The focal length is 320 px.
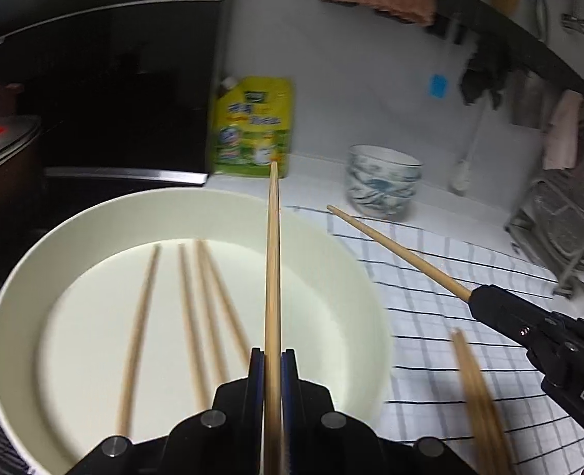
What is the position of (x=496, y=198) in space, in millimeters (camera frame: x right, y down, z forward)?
(465, -103, 610)

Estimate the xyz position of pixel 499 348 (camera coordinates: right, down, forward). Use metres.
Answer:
(0.268, 0.130, 0.321)

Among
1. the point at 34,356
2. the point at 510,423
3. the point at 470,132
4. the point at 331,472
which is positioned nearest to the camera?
the point at 331,472

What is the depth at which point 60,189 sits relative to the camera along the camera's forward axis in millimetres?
432

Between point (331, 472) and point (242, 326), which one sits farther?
point (242, 326)

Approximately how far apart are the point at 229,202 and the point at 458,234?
0.44m

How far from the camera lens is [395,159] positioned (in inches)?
20.20

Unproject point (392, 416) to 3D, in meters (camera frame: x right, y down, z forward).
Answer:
(0.090, 0.150, 0.230)

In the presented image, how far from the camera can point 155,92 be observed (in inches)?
16.49

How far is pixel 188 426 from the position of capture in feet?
0.22

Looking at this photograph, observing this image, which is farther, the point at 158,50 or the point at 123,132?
the point at 123,132

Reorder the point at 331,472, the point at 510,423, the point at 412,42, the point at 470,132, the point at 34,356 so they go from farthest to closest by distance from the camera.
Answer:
the point at 470,132, the point at 412,42, the point at 510,423, the point at 34,356, the point at 331,472

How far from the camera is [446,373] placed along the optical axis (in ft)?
0.91

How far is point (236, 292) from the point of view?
28.4 cm

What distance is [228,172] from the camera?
53.6cm

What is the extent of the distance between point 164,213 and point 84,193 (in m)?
0.24

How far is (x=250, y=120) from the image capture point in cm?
51.0

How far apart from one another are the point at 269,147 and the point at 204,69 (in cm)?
17.8

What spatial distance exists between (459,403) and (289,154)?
1.549ft

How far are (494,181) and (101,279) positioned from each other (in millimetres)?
726

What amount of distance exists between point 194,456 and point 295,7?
0.57 m

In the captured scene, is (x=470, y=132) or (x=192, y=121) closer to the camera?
(x=192, y=121)

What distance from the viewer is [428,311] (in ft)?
1.15
